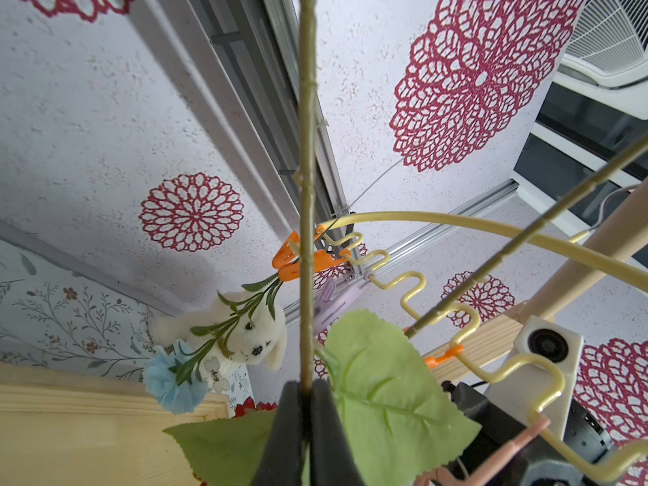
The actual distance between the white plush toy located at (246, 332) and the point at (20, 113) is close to 0.36 m.
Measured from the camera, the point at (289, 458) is 0.06 m away.
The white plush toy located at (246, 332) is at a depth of 0.41 m.
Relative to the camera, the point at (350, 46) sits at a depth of 0.38 m.
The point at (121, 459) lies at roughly 0.31 m from the camera.
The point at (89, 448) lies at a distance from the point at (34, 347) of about 0.12 m.
